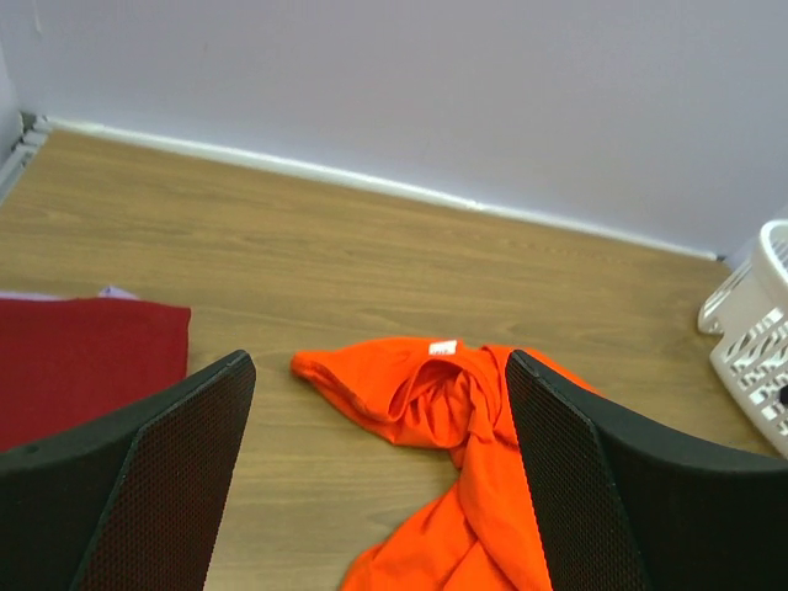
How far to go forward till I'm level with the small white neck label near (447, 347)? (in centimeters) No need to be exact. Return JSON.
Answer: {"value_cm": 19}
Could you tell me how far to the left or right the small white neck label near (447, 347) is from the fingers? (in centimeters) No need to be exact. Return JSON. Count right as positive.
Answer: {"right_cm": 6}
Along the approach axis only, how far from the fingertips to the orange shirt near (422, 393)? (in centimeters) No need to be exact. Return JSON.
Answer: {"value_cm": 14}
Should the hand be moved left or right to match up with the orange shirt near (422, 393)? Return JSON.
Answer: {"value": "right"}
